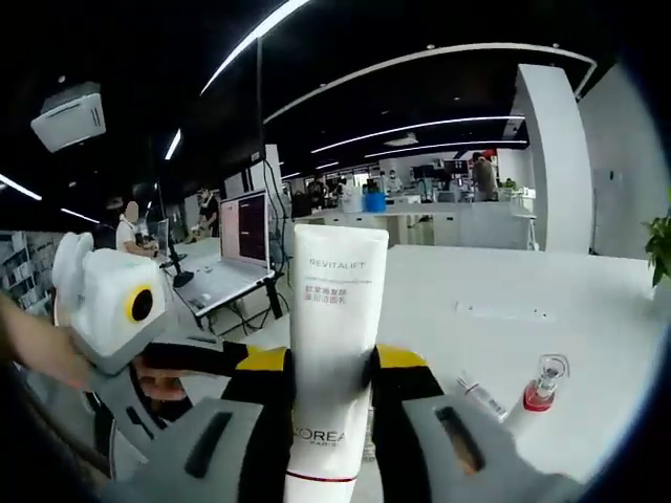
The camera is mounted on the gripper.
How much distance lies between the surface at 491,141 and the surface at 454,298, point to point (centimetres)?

584.9

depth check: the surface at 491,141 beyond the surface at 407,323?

yes

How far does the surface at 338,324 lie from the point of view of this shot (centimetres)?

9.3

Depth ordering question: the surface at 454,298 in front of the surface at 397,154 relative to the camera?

yes

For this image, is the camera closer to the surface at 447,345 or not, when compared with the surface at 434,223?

yes

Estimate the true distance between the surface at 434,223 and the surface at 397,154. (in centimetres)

363.0

